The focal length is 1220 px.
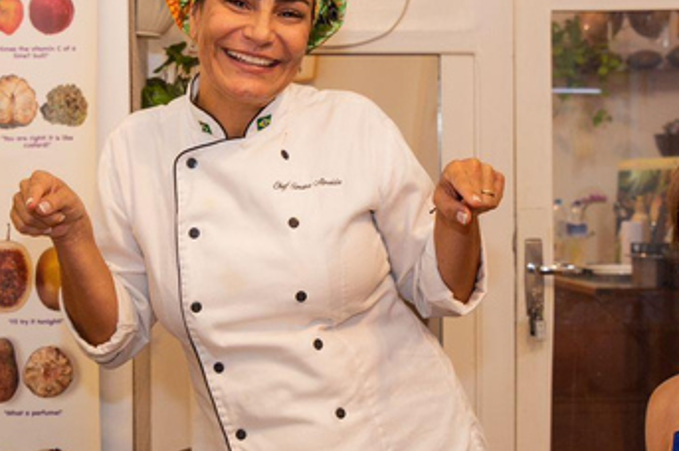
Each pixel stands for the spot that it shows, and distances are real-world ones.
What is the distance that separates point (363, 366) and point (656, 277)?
210cm

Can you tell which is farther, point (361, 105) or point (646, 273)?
point (646, 273)

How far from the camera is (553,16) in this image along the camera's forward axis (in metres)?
3.83

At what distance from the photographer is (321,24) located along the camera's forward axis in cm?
217

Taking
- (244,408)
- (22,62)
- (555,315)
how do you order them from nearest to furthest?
(244,408) → (22,62) → (555,315)

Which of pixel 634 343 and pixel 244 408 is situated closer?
pixel 244 408

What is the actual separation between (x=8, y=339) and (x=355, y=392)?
3.29 ft

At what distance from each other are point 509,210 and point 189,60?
1127mm

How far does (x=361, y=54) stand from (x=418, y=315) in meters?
1.63

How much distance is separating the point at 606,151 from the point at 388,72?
729mm

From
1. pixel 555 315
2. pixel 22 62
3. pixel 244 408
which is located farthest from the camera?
pixel 555 315

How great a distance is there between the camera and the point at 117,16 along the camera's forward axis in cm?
271

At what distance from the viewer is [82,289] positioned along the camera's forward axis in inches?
75.8

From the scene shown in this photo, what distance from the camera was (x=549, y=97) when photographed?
3.83m

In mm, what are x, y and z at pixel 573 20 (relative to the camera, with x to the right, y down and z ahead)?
(718, -631, 3839)

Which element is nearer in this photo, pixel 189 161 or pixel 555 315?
pixel 189 161

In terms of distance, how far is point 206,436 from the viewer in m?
2.09

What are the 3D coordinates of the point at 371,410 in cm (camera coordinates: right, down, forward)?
(5, 31, 200)

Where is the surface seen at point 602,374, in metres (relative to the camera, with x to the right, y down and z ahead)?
(0.83, 0.47, 3.87)

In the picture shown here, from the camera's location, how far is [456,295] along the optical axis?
6.76 ft

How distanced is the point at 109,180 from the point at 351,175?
0.42m

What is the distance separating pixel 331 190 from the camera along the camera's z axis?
6.71ft

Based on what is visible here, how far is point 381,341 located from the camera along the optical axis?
2.06m
